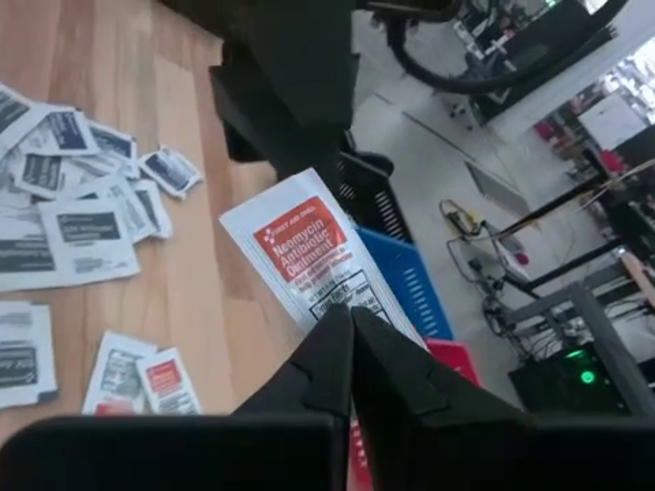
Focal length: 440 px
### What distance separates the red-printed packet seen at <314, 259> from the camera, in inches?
About 4.2 in.

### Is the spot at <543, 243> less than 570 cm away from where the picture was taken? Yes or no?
Yes.

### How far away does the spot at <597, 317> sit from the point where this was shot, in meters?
Roughly 2.659 m.

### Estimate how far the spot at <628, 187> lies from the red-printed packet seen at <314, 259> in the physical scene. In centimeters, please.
roughly 330.2 cm

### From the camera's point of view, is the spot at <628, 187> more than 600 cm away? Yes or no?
No.

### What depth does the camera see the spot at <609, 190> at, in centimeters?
Roughly 285.4 cm from the viewpoint.

